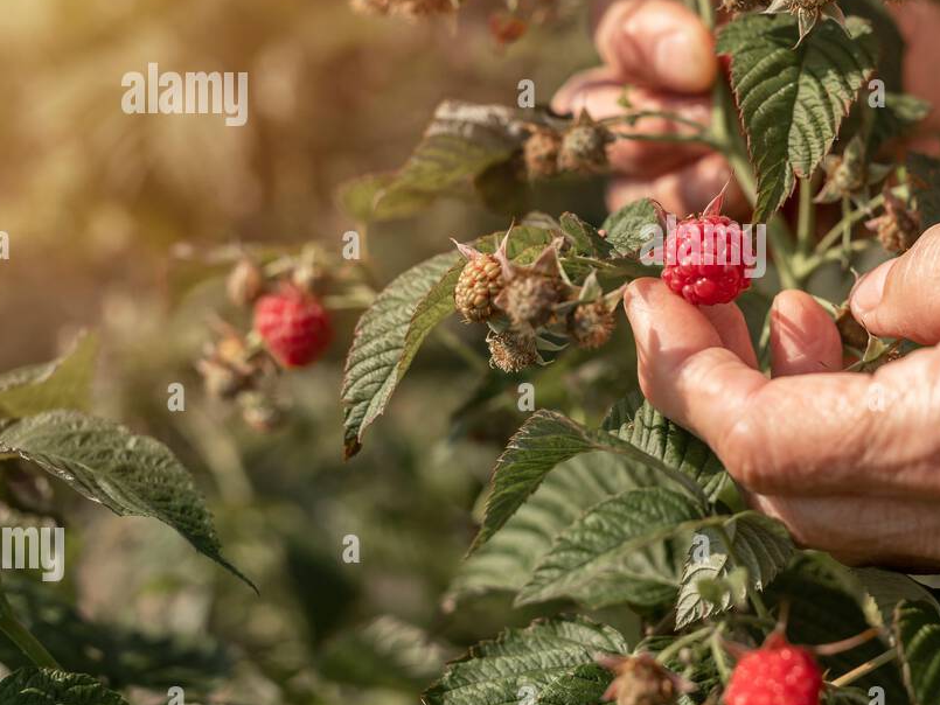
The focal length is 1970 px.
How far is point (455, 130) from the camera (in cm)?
47.4
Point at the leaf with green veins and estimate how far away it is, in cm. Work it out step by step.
Position in the image: (116, 472)
Edge pixels: (13, 424), (252, 585)
Size in pixels = √((252 - 13)² + (585 - 424)²) = 288 px
Actual size ≈ 6.4 cm
Depth = focal length · actual size / size in pixels = 1970 · 6.4 / 288 = 43.8 cm
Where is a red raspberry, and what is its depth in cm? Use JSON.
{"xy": [774, 692], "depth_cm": 37.7}
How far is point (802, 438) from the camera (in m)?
0.401
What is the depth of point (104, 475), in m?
0.429
